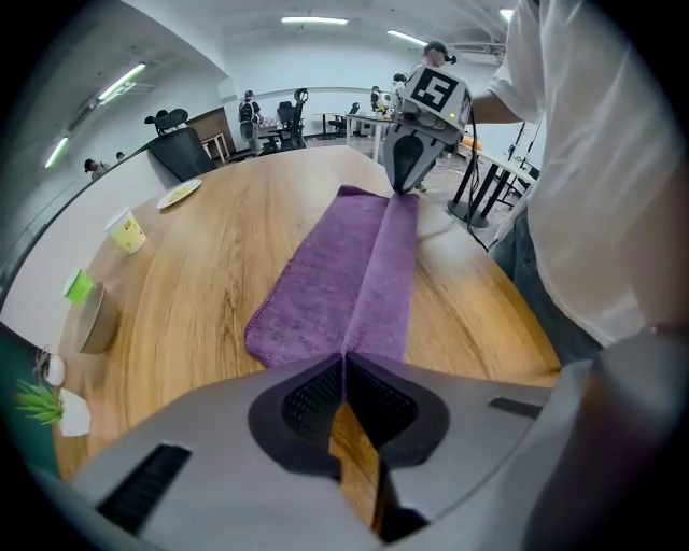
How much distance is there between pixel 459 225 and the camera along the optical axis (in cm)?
24.8

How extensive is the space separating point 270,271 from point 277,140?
247.5 centimetres

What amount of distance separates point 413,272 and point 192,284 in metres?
0.274

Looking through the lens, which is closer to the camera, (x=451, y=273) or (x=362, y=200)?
(x=451, y=273)

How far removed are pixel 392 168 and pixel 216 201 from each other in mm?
357

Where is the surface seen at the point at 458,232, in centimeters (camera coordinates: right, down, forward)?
(19.3, -7.1, 23.5)

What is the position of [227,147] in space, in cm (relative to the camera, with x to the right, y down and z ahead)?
(-324.7, -356.6, 325.5)

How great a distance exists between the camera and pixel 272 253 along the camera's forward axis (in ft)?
0.630

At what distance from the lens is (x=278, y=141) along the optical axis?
162.4 centimetres

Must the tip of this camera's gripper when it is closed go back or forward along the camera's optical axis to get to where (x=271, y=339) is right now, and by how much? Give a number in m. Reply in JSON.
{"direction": "forward", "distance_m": 0.023}

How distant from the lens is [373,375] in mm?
75

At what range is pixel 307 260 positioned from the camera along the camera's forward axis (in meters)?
0.184

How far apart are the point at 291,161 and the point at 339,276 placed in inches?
17.10

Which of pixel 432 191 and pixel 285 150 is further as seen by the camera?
pixel 432 191

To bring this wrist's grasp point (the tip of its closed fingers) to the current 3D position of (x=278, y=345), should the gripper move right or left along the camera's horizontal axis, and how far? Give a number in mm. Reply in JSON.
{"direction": "left", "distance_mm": 68}

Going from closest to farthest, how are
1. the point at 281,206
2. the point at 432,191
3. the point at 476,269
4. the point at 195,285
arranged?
the point at 195,285
the point at 476,269
the point at 281,206
the point at 432,191

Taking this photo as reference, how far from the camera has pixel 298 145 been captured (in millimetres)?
1645

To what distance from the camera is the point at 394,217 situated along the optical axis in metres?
0.230

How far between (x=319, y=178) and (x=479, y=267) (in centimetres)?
35.2

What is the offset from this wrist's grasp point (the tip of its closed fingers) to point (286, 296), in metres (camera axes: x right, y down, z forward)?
(-0.065, -0.032, 0.046)

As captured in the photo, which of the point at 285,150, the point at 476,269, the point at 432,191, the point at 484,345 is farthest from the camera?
the point at 432,191

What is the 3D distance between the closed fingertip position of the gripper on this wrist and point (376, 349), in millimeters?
27

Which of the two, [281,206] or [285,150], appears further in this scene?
[285,150]

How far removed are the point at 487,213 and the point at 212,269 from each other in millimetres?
2493

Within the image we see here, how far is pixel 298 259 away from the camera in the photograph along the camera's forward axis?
0.185 m

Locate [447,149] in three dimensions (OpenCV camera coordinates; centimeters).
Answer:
(16.4, -20.0, 19.2)

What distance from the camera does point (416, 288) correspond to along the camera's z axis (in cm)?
16.9
